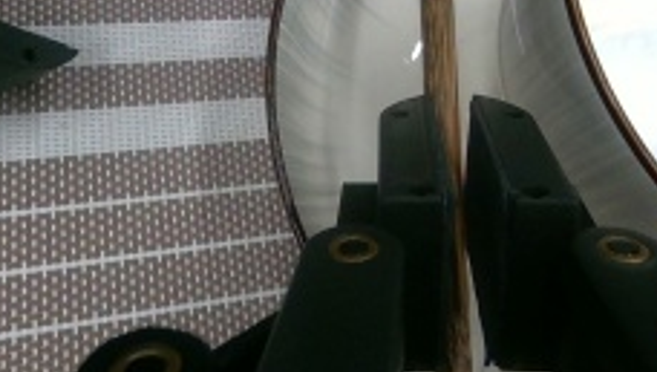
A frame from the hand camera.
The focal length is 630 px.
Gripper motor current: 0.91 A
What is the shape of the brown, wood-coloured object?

Long and thin

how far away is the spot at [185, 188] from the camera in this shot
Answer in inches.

around 6.0 inches

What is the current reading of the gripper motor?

0.91 A

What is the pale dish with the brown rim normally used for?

Holding or serving food

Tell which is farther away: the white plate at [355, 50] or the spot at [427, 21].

the white plate at [355, 50]

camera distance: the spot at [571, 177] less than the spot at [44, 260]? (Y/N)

Y

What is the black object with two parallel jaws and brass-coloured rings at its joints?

It is a robotic gripper.

